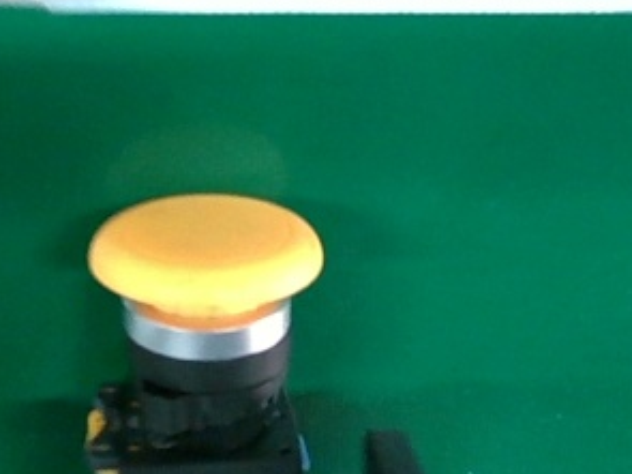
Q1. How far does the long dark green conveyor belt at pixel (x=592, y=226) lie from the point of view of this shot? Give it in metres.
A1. Somewhere near 0.171 metres.

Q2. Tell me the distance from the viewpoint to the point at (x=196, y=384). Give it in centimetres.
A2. 14.3 centimetres, roughly.

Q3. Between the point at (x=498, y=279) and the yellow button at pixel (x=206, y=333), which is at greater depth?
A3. I think the point at (x=498, y=279).

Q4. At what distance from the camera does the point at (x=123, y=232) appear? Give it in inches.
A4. Maybe 5.7 inches.

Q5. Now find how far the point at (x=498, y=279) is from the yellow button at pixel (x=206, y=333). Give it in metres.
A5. ~0.062 metres

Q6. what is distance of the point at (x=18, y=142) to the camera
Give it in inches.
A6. Looks like 5.7 inches.

